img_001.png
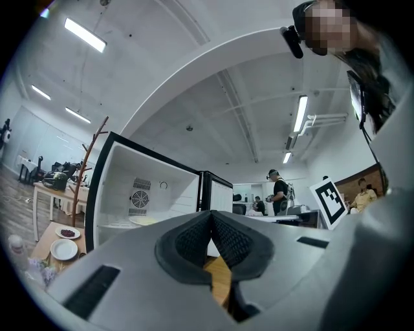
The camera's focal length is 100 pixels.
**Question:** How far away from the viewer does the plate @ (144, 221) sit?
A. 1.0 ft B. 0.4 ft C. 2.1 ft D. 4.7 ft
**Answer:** A

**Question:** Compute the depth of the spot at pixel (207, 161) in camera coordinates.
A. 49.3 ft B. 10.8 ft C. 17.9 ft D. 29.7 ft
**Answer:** C

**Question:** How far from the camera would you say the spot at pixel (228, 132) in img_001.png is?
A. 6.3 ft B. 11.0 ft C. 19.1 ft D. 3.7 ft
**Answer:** B

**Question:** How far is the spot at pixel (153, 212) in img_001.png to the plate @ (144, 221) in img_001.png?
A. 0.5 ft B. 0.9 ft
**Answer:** A

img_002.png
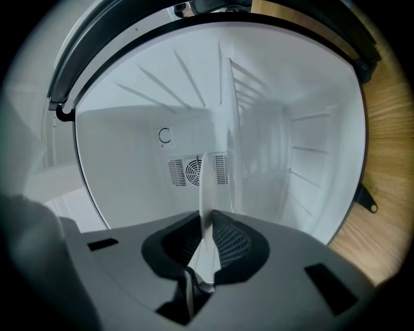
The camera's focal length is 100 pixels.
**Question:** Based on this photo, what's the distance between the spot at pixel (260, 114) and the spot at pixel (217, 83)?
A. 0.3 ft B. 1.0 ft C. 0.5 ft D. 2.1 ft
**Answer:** C

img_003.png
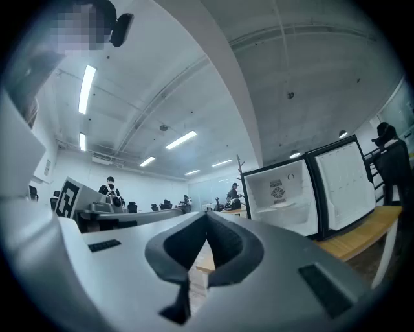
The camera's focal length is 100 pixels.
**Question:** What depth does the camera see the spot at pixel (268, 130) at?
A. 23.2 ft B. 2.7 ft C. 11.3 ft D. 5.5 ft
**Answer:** C

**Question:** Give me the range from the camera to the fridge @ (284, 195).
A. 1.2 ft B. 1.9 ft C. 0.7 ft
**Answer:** B

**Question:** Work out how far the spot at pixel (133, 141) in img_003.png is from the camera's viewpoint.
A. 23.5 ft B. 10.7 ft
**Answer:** B

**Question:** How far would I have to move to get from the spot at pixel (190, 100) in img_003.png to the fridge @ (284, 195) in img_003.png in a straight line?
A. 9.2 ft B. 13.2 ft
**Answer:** A

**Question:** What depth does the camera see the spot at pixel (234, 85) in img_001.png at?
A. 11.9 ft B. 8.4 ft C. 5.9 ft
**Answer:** C

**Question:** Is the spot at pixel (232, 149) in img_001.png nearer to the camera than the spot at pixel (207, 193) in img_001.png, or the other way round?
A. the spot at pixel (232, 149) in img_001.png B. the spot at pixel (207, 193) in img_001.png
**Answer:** B

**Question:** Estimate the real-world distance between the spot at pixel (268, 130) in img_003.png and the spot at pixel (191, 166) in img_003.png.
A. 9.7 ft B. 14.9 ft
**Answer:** B

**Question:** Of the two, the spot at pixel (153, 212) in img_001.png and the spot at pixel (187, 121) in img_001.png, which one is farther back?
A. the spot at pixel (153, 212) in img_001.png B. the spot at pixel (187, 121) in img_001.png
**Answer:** B

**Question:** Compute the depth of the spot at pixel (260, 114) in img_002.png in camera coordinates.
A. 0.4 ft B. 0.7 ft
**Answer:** B

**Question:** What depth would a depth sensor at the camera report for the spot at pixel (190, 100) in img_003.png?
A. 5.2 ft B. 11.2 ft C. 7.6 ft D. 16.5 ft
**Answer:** C

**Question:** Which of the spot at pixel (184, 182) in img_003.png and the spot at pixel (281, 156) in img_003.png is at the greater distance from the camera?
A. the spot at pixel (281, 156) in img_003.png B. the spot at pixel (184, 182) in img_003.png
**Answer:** B

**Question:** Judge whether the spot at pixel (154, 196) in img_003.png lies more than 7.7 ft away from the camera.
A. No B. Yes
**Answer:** B

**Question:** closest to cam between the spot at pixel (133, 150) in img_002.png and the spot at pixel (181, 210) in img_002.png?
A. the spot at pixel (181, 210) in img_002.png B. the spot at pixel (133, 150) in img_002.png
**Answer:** B

